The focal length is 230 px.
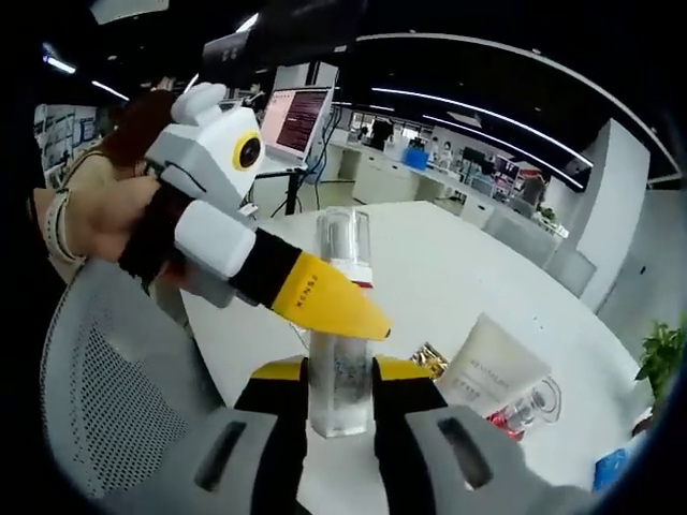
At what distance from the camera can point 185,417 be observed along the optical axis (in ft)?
0.49

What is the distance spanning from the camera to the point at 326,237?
11.5cm

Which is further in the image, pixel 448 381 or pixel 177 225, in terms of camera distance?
pixel 448 381

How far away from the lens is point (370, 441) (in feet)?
0.59

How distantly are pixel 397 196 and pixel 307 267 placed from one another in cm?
280.0

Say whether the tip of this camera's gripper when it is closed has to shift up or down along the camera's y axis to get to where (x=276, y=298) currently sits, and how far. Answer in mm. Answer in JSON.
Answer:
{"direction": "up", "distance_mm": 40}

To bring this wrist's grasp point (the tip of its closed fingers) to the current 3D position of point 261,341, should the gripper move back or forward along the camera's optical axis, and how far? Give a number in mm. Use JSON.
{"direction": "forward", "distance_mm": 141}

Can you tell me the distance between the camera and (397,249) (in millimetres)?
571

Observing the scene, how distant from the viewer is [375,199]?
294.0 cm

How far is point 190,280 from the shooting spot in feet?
0.33

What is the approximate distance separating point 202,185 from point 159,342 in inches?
8.50

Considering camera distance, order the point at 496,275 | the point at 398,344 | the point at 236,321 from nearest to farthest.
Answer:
the point at 236,321
the point at 398,344
the point at 496,275

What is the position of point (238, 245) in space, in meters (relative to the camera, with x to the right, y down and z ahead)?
(-0.038, -0.004, 0.078)

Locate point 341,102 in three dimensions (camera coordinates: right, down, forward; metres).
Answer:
(0.006, -3.853, 4.709)

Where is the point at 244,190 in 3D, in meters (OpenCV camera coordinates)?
(-0.071, -0.049, 0.150)

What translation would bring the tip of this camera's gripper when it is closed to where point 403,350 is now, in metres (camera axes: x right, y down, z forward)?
(0.078, 0.081, 0.173)

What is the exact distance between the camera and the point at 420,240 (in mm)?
656

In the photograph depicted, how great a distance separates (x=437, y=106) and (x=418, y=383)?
6156 millimetres

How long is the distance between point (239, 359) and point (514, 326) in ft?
1.75

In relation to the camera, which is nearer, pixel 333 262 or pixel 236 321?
pixel 333 262

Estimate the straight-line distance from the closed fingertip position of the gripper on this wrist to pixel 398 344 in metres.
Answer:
0.21

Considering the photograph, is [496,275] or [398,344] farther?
[496,275]

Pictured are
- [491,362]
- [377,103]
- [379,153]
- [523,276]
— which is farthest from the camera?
[377,103]

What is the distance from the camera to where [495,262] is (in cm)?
65.7

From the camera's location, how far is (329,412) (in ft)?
0.31

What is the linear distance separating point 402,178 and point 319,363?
279.3cm

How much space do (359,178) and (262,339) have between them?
3.10m
